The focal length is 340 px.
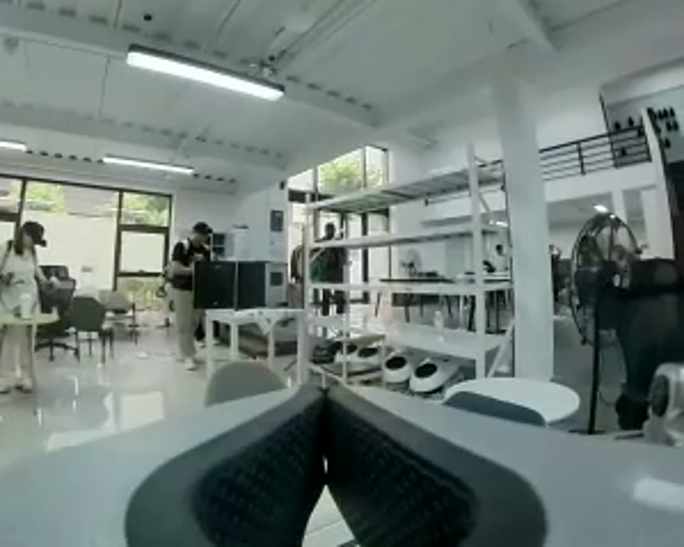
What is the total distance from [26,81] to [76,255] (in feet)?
7.692

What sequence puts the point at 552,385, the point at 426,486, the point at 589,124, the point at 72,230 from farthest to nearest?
the point at 589,124, the point at 72,230, the point at 552,385, the point at 426,486

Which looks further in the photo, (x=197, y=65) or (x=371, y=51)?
(x=371, y=51)

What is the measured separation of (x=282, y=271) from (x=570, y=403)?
9.196 ft

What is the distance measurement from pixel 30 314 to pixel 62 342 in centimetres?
187.7

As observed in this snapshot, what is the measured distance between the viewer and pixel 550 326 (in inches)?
94.63

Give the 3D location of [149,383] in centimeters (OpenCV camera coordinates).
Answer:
(-192.6, 117.3, 322.4)

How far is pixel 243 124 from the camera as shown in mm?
3797

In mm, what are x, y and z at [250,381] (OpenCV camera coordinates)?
(-359, 436, 1347)

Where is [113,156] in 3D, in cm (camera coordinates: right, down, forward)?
(-293.3, -141.6, 371.2)

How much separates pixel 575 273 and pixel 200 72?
9.087 feet

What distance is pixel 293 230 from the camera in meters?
4.837

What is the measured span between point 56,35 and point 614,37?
392.8cm

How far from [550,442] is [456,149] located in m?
4.832

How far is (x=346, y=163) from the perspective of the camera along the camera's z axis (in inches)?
184.12

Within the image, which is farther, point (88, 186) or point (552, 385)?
point (88, 186)

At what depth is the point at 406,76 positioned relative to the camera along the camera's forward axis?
112.03 inches

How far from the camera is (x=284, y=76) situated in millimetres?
2805

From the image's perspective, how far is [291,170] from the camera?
4599mm

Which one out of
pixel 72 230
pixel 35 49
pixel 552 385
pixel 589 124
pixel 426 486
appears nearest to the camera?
pixel 426 486

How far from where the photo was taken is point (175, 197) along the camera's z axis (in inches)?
176.05

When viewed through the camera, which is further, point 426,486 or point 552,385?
point 552,385

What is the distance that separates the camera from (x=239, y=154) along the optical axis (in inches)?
174.85
